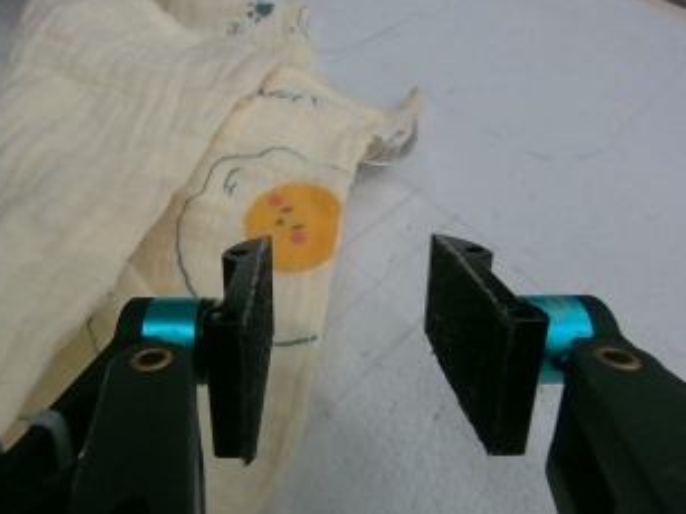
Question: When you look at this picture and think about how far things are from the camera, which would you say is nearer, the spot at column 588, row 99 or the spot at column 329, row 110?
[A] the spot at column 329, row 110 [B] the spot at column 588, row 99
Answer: [A] the spot at column 329, row 110

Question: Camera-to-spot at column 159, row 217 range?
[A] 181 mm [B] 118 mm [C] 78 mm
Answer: [A] 181 mm

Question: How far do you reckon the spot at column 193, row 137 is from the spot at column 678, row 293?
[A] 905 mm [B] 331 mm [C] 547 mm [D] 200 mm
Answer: [D] 200 mm

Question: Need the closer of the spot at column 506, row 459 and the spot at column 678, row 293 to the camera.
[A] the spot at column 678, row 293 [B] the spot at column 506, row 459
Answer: [B] the spot at column 506, row 459

